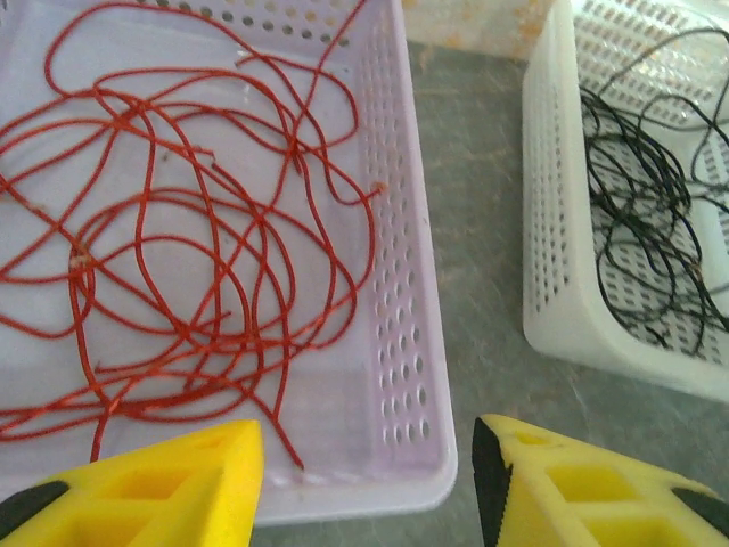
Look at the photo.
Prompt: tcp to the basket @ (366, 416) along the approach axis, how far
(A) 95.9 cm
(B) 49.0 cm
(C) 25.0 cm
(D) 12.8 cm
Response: (D)

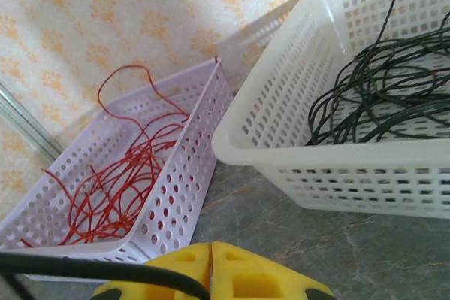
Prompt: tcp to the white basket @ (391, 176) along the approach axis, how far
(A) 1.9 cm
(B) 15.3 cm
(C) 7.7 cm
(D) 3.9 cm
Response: (C)

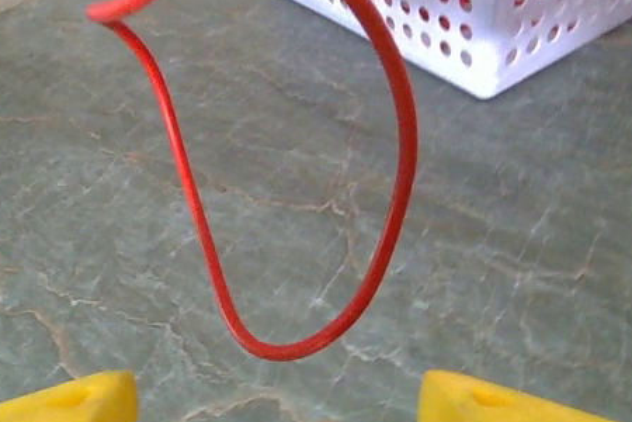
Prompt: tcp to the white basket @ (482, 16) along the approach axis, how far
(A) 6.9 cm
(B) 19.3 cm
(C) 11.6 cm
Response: (B)

